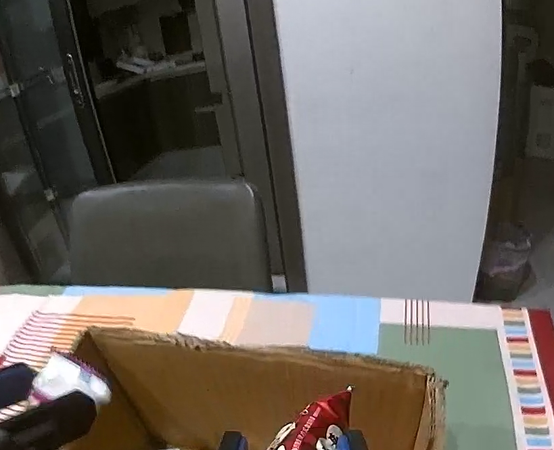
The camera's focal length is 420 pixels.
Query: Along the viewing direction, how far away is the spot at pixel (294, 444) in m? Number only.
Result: 0.114
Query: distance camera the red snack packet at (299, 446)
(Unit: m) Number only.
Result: 0.112
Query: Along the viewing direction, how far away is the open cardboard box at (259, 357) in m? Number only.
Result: 0.228
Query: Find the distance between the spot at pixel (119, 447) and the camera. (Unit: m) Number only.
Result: 0.282
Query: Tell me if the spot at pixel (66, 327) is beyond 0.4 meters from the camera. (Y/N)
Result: Y
